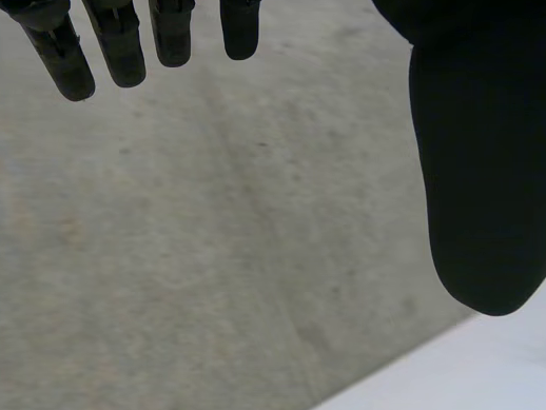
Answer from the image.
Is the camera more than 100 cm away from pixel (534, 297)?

No.

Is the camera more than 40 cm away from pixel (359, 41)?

Yes.

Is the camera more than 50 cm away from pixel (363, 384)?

Yes.

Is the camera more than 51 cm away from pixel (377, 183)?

Yes.

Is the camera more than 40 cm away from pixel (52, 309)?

Yes.

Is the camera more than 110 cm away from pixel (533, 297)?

No.

